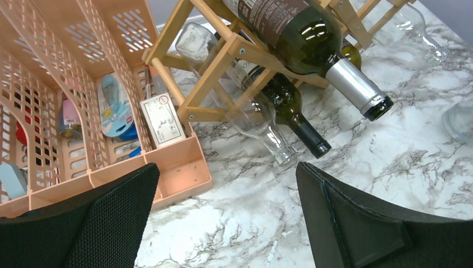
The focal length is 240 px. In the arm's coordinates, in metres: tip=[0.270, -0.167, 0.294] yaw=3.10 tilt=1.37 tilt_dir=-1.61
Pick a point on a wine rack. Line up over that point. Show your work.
Wine rack: pixel (240, 48)
Where the gripper would land: (232, 230)
Error right in the picture ≈ 0.012 m
Error up in the picture ≈ 0.156 m
Picture right, in the arm's axes = (cos(yaw), sin(yaw)) = (cos(3.10), sin(3.10)) = (-0.999, 0.042)
Picture up, in the arm's axes = (-sin(yaw), cos(yaw)) = (-0.042, -0.999)
Move = error right · picture right + error up · picture up = 0.012 · (-0.999, 0.042) + 0.156 · (-0.042, -0.999) = (-0.019, -0.155) m
Target = tip + move = (0.270, -0.167) + (-0.019, -0.155) = (0.251, -0.322) m
Length of the move = √((-0.019)² + (-0.155)²) = 0.156 m
Lined up before moving (within 0.02 m)? 0.156 ≥ 0.02, so no
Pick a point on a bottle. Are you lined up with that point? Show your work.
Bottle: pixel (299, 32)
Where the gripper would land: (232, 230)
Error right in the picture ≈ 0.074 m
Error up in the picture ≈ 0.166 m
Picture right, in the arm's axes = (cos(yaw), sin(yaw)) = (cos(3.10), sin(3.10)) = (-0.999, 0.042)
Picture up, in the arm's axes = (-sin(yaw), cos(yaw)) = (-0.042, -0.999)
Move = error right · picture right + error up · picture up = 0.074 · (-0.999, 0.042) + 0.166 · (-0.042, -0.999) = (-0.081, -0.163) m
Target = tip + move = (0.270, -0.167) + (-0.081, -0.163) = (0.189, -0.330) m
Length of the move = √((-0.081)² + (-0.163)²) = 0.182 m
Lined up (within 0.02 m)? 0.182 ≥ 0.02, so no
